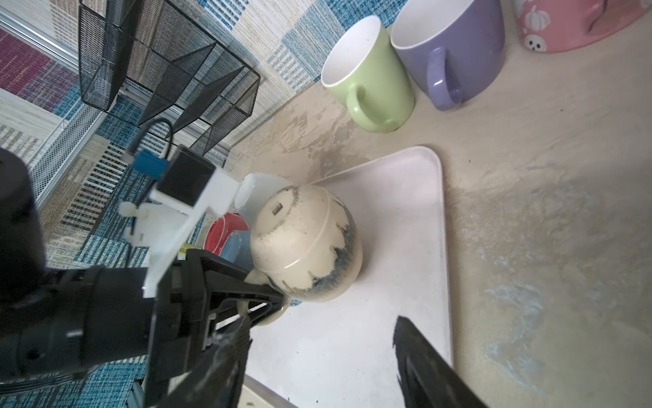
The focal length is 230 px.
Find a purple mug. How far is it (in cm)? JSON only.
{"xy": [452, 46], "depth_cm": 19.3}
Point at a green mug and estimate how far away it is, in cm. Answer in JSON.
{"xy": [370, 81], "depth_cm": 24.6}
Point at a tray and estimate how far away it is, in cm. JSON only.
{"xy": [406, 211], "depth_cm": 24.6}
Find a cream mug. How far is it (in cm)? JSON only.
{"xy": [306, 243], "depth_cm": 18.7}
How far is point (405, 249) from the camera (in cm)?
23.1
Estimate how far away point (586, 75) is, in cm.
18.0
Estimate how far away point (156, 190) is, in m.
0.15
